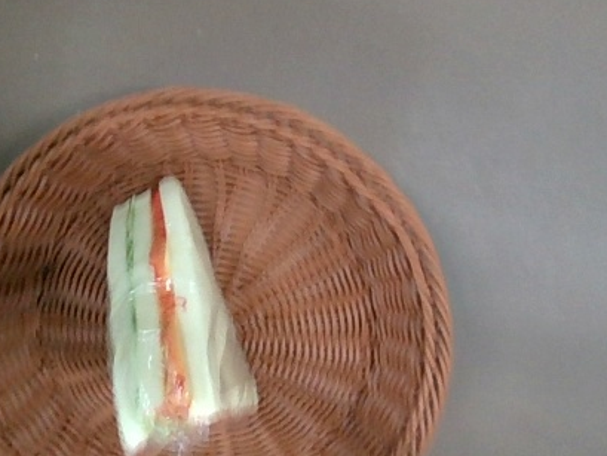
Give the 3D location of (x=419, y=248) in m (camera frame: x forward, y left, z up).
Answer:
(0.323, -0.064, -0.012)

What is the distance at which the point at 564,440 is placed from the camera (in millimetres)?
388

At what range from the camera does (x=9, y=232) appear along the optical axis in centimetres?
32.0

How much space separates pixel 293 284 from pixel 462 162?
0.13 m

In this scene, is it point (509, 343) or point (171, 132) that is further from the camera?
point (509, 343)

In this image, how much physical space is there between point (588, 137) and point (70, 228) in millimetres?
325

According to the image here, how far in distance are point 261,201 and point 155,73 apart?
0.10 meters

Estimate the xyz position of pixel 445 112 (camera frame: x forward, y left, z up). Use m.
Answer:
(0.367, -0.087, 0.071)

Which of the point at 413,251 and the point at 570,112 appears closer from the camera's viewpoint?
the point at 413,251

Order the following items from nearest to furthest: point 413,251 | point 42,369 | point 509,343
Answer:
point 413,251 → point 42,369 → point 509,343

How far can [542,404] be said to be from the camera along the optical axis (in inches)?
15.18

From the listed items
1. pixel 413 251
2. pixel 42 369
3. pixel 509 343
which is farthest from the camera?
pixel 509 343

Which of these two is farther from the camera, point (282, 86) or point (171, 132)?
point (282, 86)

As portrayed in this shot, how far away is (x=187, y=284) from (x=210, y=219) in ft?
0.29

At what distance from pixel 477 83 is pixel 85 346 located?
0.966ft

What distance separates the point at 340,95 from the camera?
0.36m

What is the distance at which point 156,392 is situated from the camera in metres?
0.25

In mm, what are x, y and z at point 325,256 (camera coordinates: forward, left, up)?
(356, -13, -18)

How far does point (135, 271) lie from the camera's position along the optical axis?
10.94 inches

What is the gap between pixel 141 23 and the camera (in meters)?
0.36

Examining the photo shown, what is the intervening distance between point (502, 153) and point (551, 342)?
12.8 cm

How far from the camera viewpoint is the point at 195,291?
271mm

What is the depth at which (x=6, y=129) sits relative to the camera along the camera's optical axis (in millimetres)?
360
